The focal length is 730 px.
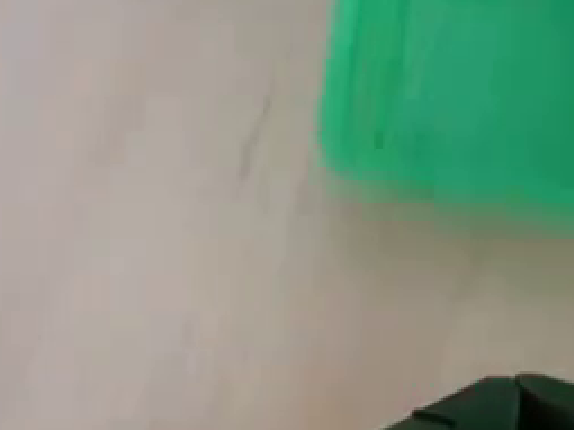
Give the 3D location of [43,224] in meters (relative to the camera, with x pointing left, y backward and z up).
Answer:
(0.063, -0.214, -0.003)

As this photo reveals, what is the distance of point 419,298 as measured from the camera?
0.197 metres

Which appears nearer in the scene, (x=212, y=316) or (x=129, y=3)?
(x=212, y=316)

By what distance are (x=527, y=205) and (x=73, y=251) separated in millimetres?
125

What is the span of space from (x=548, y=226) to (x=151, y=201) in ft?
0.363

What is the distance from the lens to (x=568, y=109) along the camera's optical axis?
208 mm

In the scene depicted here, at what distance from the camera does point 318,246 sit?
0.671 feet

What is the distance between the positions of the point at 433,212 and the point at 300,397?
0.063m

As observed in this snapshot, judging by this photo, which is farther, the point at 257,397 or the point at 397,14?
the point at 397,14

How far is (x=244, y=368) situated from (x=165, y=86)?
0.083 m

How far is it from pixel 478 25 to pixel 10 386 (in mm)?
164

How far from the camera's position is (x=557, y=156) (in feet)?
0.672

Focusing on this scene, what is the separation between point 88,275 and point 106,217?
0.017m

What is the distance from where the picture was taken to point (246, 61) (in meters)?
0.222

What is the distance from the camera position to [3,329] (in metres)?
0.207

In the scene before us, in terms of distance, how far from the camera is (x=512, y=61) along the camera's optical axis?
0.214m

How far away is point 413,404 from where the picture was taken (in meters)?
0.190

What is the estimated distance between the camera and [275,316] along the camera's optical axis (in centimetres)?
20.0

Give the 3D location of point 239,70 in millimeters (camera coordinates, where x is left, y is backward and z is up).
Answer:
(12, -221, 41)

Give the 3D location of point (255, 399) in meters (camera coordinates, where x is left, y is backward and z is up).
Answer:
(0.008, -0.195, -0.049)
